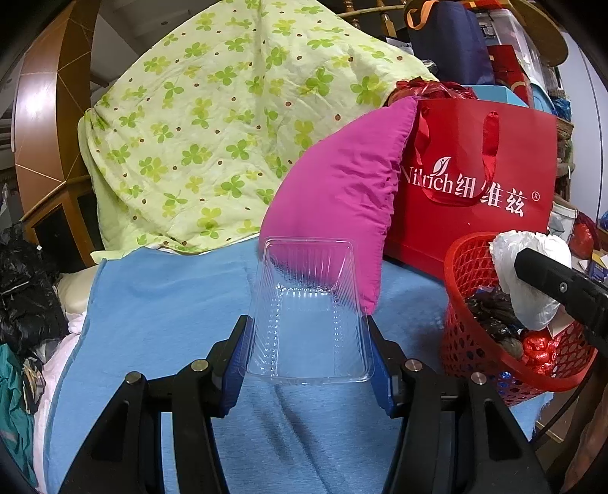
In this picture, how far from the camera is the point at column 326, row 67, in meters?
Answer: 0.524 m
Depth reading at the point at column 394, row 243, in meters?
Answer: 0.448 m
Okay, the point at column 409, row 135 versus the point at column 220, row 442: which one's closer to the camera?
Answer: the point at column 220, row 442
Based on this photo, what's the distance between the point at column 315, row 286 and the point at column 409, row 135, in meters?
Answer: 0.337 m
